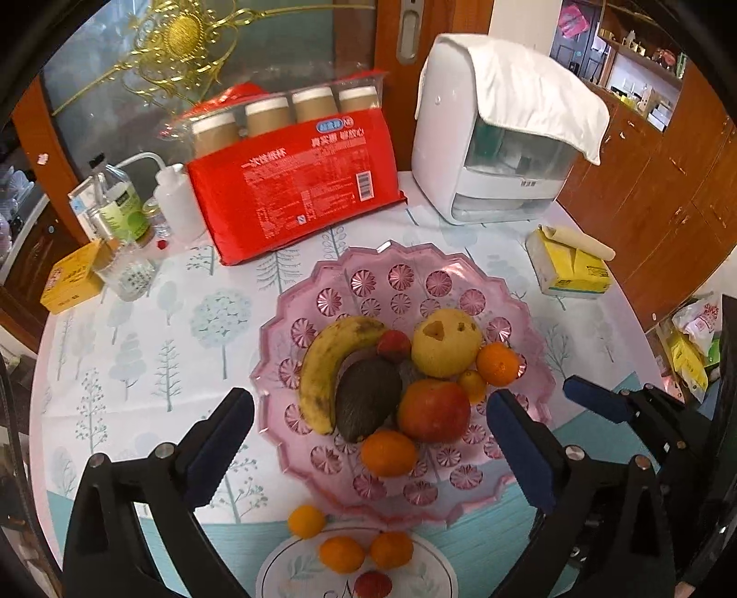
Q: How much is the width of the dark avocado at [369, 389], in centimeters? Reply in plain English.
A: Somewhere near 7.3 cm.
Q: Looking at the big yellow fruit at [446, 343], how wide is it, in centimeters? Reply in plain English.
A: About 6.8 cm.
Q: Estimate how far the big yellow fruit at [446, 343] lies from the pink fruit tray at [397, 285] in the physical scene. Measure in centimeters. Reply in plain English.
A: ~9.5 cm
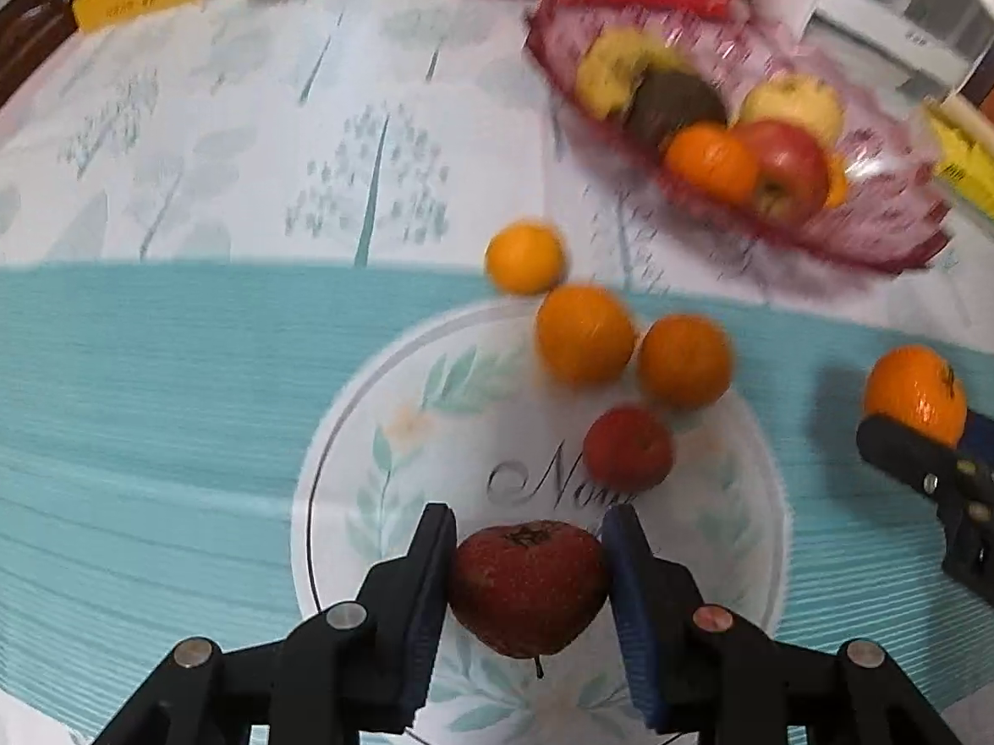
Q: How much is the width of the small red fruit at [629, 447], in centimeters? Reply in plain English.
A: Somewhere near 3.2 cm.
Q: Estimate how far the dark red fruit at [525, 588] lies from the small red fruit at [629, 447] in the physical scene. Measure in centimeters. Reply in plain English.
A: ~9.3 cm
